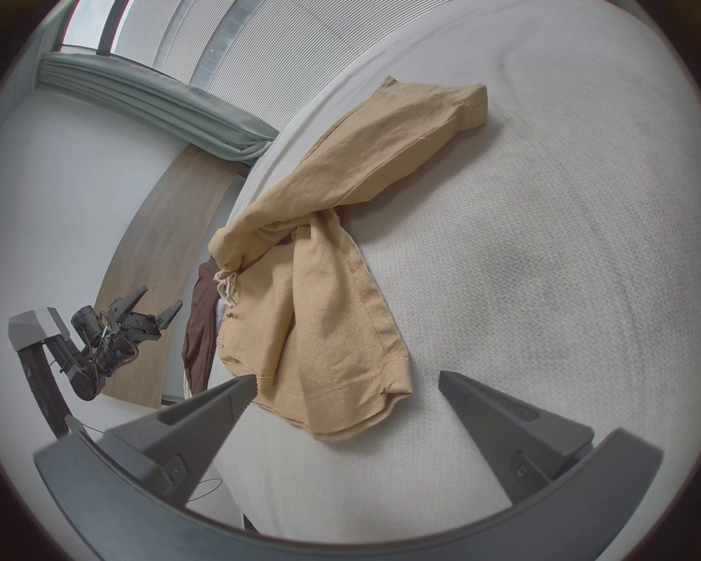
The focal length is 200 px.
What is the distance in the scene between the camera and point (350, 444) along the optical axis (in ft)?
0.312

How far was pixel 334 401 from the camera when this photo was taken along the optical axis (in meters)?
0.093

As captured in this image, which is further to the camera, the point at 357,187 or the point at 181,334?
the point at 181,334

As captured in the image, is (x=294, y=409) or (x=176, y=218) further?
(x=176, y=218)

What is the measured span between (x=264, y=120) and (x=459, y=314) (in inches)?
57.39

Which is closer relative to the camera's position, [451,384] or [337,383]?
[451,384]

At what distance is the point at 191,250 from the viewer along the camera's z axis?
0.808 metres

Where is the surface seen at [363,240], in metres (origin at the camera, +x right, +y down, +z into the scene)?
(0.010, -0.030, 0.144)

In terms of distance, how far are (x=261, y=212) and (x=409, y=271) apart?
133mm

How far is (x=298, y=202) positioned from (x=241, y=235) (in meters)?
0.096

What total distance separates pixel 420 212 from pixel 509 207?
0.171ft

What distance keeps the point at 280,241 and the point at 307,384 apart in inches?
6.94

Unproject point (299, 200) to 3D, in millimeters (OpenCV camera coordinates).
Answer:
(-39, -62, 142)

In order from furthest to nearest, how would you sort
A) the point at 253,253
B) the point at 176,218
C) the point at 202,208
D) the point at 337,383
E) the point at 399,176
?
the point at 202,208
the point at 176,218
the point at 253,253
the point at 399,176
the point at 337,383

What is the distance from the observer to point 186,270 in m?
0.769

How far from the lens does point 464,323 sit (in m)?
0.080

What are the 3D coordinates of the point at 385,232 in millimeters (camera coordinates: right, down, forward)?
(24, -33, 131)

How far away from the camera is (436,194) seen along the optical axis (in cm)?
10.9

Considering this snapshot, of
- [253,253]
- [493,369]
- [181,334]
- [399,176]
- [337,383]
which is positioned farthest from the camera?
[181,334]

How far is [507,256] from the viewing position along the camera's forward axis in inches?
2.89

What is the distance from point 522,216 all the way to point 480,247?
2.6 cm

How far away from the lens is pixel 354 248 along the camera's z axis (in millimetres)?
138

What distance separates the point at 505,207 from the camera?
0.255 ft
